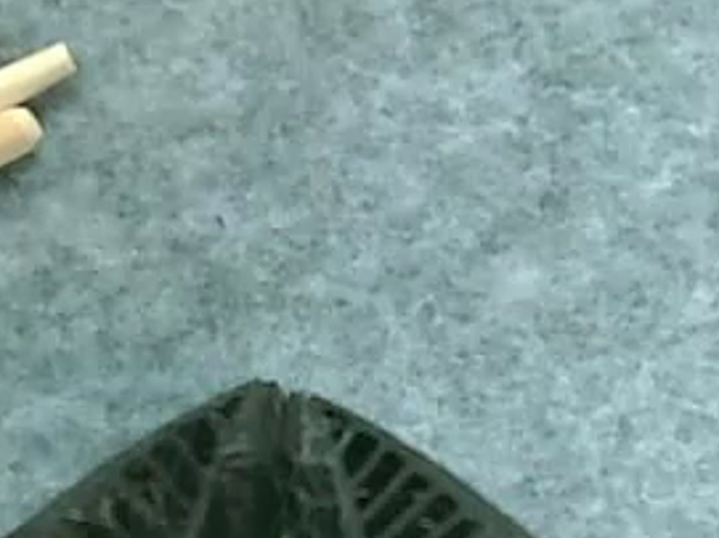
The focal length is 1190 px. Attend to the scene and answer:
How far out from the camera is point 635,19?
0.143 meters

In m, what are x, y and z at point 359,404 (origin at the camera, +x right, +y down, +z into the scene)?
(0.000, 0.016, 0.140)

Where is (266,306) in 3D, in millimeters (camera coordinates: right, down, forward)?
(-11, 4, 141)

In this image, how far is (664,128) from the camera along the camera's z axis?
142 mm

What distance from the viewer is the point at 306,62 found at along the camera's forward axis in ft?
0.470

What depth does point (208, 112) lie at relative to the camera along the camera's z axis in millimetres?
143

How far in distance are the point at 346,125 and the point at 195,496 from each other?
0.055 m

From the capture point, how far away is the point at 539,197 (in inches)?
5.57

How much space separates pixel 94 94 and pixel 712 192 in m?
0.075

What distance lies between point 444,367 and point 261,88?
4.0 centimetres

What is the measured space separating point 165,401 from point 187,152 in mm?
29

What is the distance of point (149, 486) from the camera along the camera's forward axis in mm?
104

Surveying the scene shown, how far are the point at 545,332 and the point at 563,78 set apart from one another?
0.031 meters

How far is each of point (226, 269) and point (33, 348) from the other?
24 millimetres

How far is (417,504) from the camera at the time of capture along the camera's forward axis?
0.101m

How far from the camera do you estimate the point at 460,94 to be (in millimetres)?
143

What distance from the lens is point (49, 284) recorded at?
0.141 m

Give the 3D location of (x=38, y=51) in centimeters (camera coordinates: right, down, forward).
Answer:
(-3.9, -2.6, 14.4)
